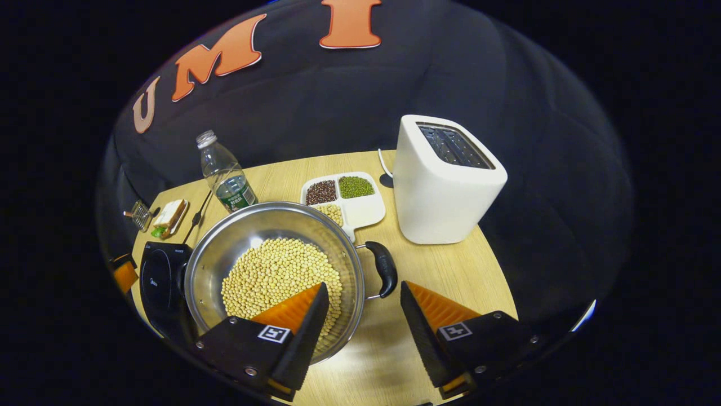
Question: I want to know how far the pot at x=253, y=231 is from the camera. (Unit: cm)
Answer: 23.5cm

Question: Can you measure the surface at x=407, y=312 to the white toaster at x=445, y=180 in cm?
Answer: 14.1cm

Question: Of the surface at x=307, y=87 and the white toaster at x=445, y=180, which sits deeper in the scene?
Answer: the surface at x=307, y=87

